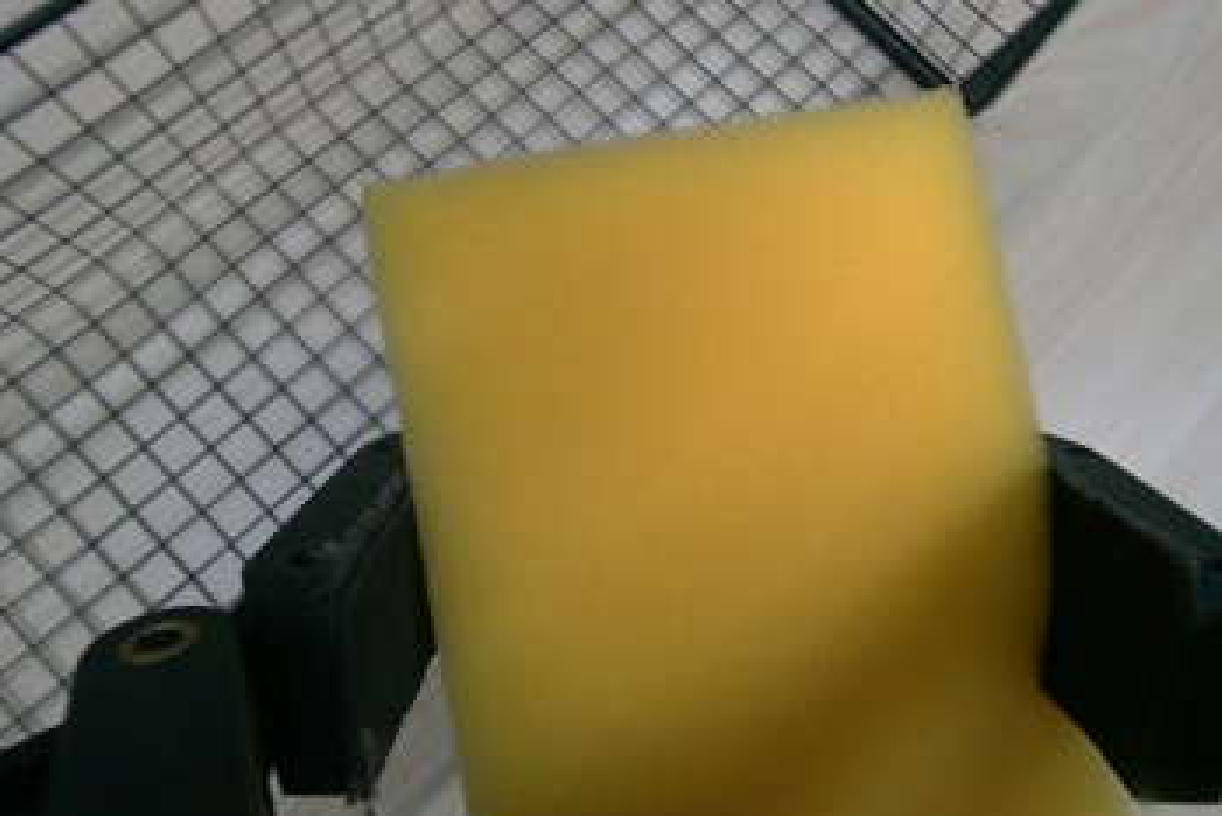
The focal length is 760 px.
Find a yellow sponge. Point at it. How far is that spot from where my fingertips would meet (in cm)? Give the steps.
Where the fingertips would meet: at (720, 464), depth ≈ 11.2 cm
Yellow sponge: at (719, 436), depth ≈ 7.9 cm
Forward = object depth − fingertip depth = 7.9 − 11.2 = -3.3 cm
Right of the fingertips ≈ -0.3 cm
Down from the fingertips ≈ -0.5 cm
Total distance = √(forward² + right² + down²) = √((-3.3)² + (-0.3)² + (-0.5)²) = 3.4 cm
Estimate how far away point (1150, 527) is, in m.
0.07
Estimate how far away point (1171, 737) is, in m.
0.07
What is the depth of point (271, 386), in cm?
22.0
